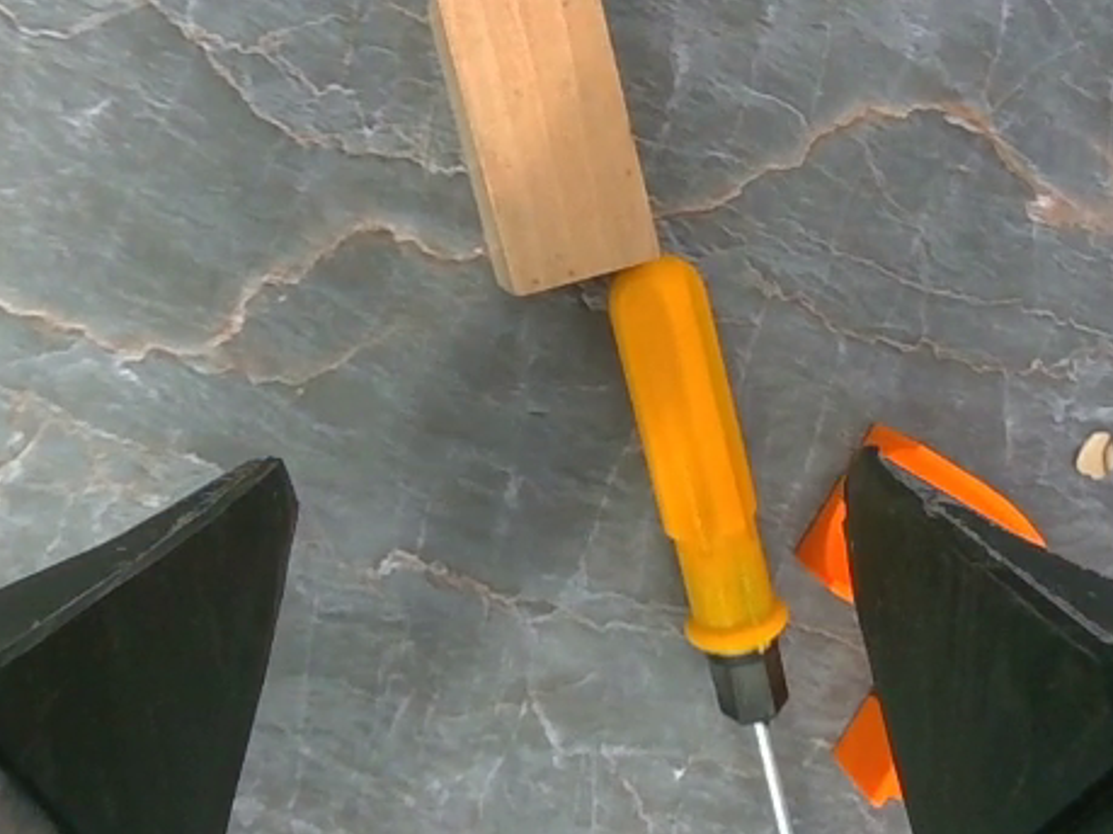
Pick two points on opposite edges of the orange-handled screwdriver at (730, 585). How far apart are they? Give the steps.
Physical size ≈ 1.6 cm
Edges: (688, 596), (770, 575)
Size in pixels = √((770 − 688)² + (596 − 575)²) = 85 px
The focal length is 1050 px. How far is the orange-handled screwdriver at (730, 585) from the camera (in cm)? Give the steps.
Distance = focal length × physical size ÷ size in pixels = 1050 × 1.6 ÷ 85 = 19.8 cm
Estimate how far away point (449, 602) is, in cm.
19.8
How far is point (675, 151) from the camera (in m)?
0.194
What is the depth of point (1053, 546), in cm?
22.1
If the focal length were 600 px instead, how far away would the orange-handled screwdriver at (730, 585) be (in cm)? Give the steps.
Distance = focal length × physical size ÷ size in pixels = 600 × 1.6 ÷ 85 = 11.3 cm
